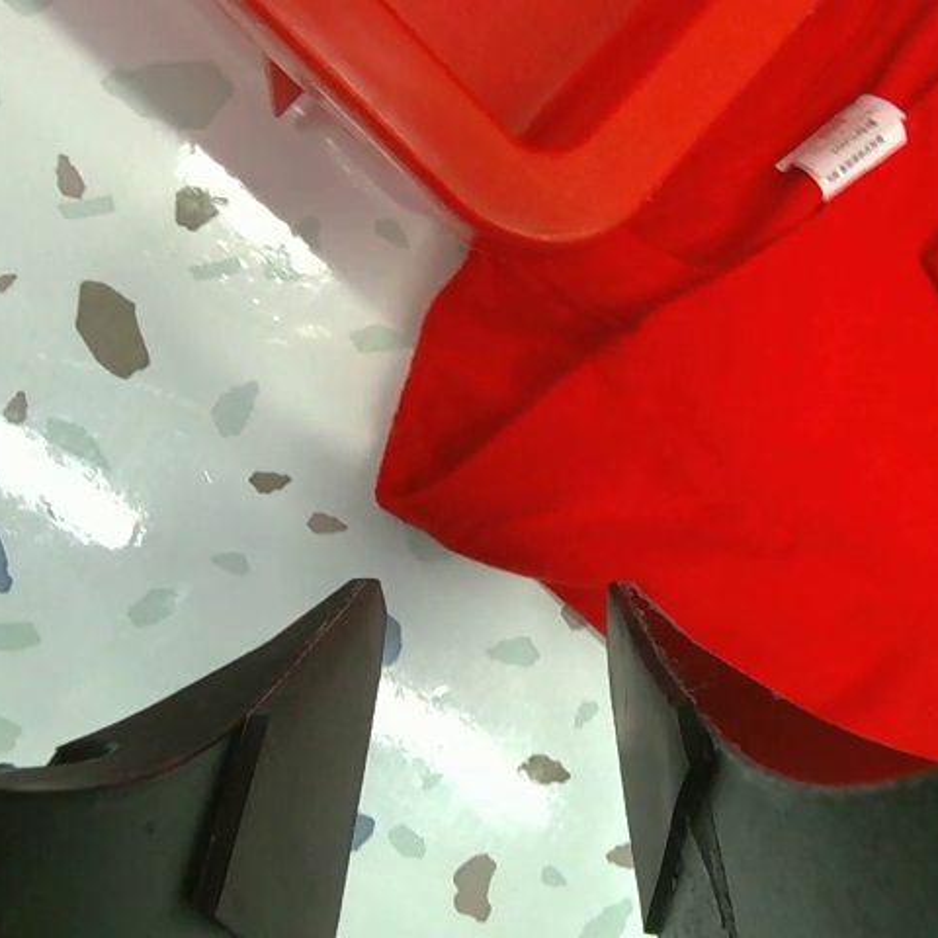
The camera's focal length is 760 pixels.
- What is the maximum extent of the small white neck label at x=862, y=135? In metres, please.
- 0.026m
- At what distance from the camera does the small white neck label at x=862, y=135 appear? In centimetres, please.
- 18.7cm
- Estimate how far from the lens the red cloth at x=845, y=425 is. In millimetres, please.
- 209mm
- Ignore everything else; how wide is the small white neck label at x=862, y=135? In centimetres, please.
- 1.6cm
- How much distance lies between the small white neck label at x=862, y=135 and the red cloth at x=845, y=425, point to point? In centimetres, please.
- 7.4cm
